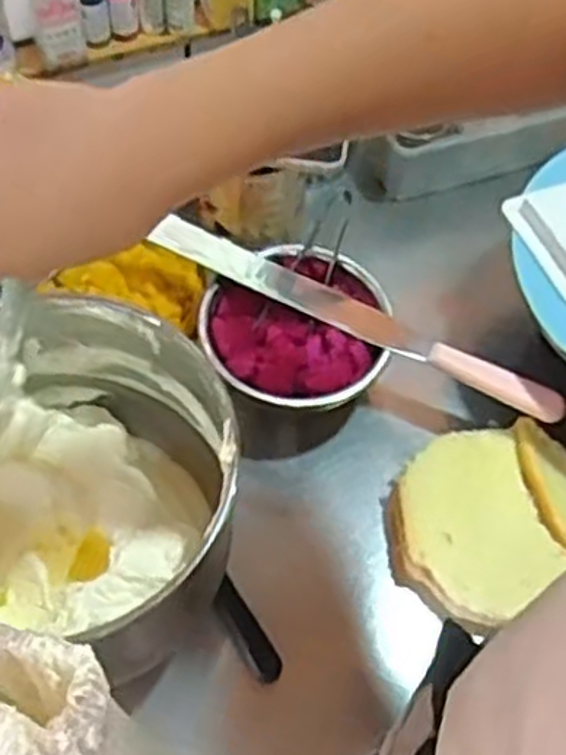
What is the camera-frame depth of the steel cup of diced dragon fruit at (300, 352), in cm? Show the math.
Edges: (294, 244), (294, 456)
Physical size across the line of sight ≈ 17.8 cm
Size in pixels = 456 - 244 = 212 px
Focal length ≈ 930 px
Depth = focal length · physical size / size in pixels = 930 · 17.8 / 212 = 78.1 cm
